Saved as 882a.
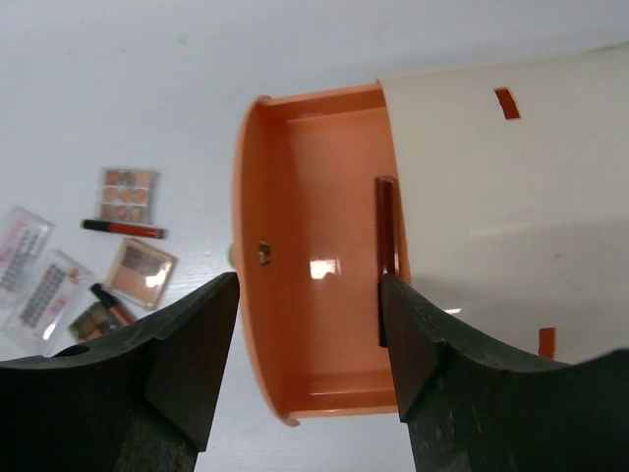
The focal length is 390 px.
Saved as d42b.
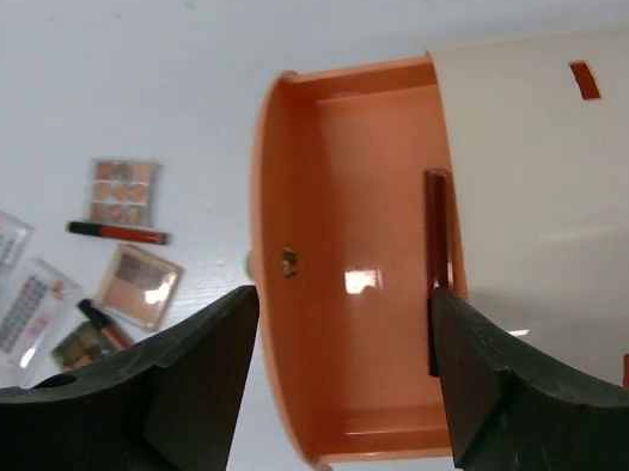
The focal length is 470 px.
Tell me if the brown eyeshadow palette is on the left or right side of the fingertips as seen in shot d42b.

left

